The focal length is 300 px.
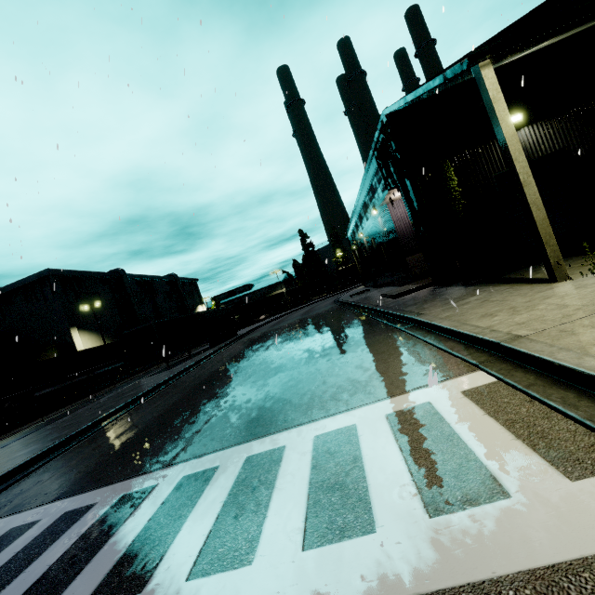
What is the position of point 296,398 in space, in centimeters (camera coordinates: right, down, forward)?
(-3, 208, 615)

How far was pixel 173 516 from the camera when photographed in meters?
3.54

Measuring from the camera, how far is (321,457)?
365cm

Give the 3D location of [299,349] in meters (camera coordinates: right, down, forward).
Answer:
(0.09, 2.07, 11.92)

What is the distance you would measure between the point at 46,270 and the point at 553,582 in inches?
1879

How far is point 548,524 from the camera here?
1933 millimetres

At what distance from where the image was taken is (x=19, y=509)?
5551 millimetres

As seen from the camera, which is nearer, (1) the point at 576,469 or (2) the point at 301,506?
(1) the point at 576,469

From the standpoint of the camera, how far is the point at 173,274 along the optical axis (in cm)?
6556

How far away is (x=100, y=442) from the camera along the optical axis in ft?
27.4

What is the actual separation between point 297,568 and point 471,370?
3.60 meters

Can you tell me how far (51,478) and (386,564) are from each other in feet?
26.5

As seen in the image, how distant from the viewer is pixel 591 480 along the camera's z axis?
2125 millimetres

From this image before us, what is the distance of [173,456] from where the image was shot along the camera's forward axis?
538 centimetres

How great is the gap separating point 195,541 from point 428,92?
12.2 meters

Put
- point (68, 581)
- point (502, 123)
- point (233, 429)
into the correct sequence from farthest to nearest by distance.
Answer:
point (502, 123) > point (233, 429) > point (68, 581)

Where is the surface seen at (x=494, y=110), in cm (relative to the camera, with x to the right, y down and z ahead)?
(444, -423, 671)

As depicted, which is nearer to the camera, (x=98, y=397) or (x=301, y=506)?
(x=301, y=506)

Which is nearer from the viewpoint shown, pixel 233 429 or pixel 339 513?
pixel 339 513

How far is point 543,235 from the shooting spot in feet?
21.9

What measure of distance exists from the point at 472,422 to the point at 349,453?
4.67 ft

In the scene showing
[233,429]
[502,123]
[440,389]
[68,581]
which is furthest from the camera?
[502,123]

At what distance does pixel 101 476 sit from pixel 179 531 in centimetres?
362
